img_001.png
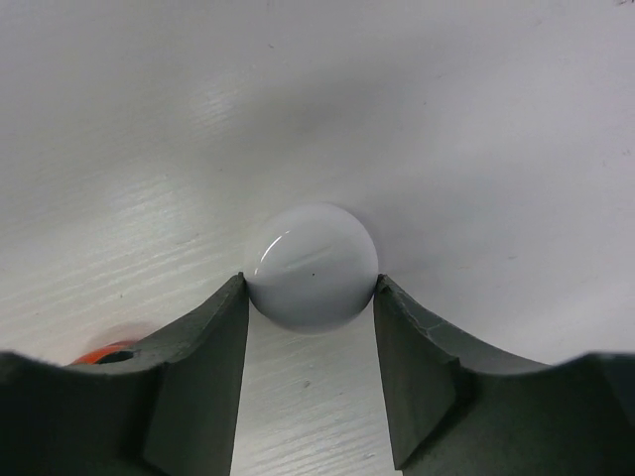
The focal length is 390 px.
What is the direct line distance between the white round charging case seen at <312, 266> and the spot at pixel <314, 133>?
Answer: 50 millimeters
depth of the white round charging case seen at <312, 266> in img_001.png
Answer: 139 millimeters
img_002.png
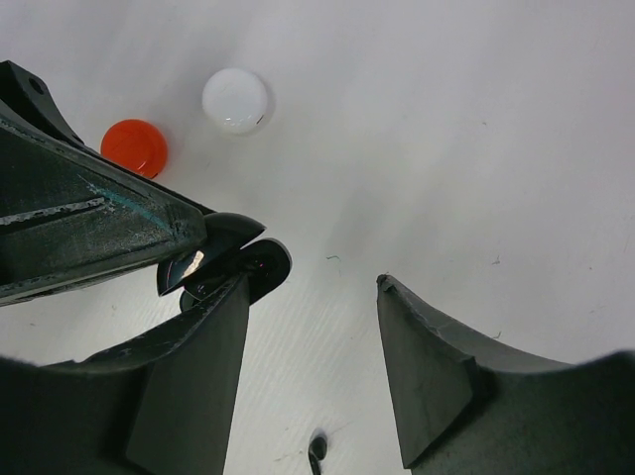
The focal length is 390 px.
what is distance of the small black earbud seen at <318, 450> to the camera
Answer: 290 millimeters
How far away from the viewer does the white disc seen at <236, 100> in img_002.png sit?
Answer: 286 millimeters
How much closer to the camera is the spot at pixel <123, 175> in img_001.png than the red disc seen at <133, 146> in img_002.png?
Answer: 146 millimeters
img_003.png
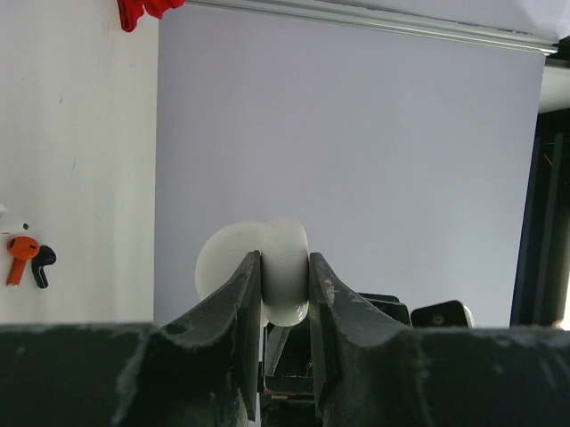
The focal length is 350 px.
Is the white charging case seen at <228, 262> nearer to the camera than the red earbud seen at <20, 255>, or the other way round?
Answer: the white charging case
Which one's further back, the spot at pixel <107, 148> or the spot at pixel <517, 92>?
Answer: the spot at pixel <517, 92>
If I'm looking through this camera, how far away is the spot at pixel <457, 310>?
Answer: 254 millimeters
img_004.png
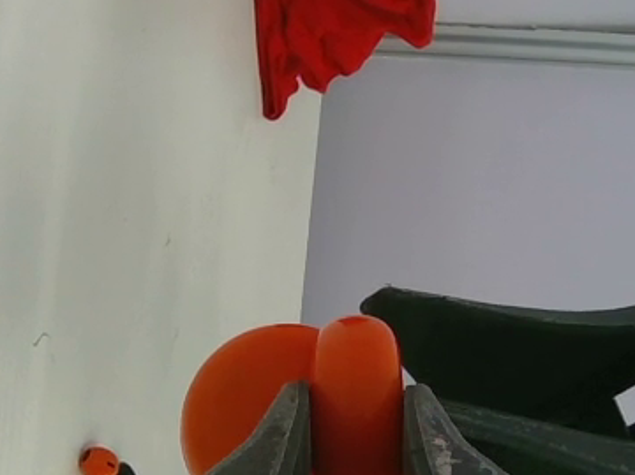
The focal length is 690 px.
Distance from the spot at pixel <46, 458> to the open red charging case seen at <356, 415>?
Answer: 184 millimeters
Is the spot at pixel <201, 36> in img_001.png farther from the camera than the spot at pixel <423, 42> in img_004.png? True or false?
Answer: false
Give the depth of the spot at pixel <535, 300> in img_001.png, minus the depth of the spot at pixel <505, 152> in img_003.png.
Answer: -700 millimeters
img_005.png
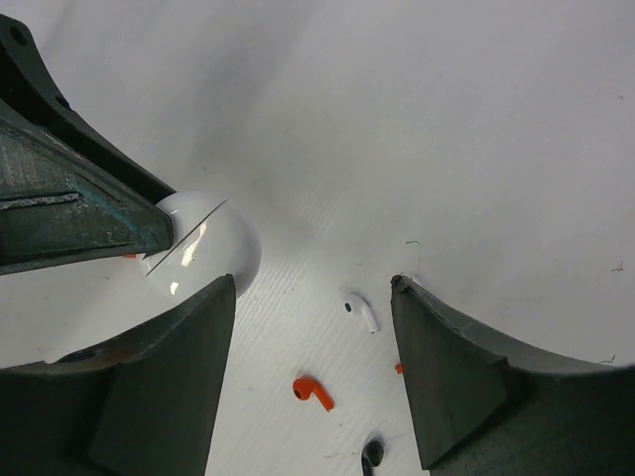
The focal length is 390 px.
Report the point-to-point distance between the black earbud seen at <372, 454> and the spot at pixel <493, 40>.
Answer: 288 millimeters
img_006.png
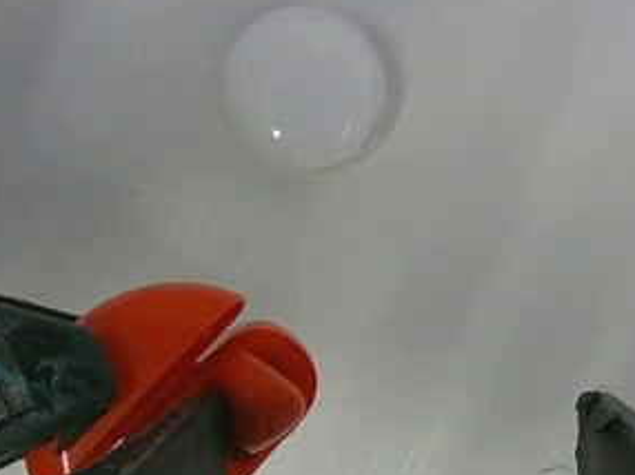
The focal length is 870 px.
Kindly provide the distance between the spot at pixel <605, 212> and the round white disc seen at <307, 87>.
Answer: 100 millimeters
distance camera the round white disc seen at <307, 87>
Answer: 264 millimeters
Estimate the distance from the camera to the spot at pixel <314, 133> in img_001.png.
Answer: 147 millimeters
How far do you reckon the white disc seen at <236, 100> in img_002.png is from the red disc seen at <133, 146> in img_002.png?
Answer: 85 millimeters
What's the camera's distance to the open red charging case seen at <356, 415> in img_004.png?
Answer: 134 millimeters
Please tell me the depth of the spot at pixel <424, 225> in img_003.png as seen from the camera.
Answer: 846 millimeters
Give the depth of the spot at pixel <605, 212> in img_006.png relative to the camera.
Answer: 267 millimeters
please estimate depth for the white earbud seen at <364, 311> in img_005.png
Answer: 267 millimeters
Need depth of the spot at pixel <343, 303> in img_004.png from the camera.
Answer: 814 millimeters
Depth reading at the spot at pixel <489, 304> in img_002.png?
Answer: 293 millimeters
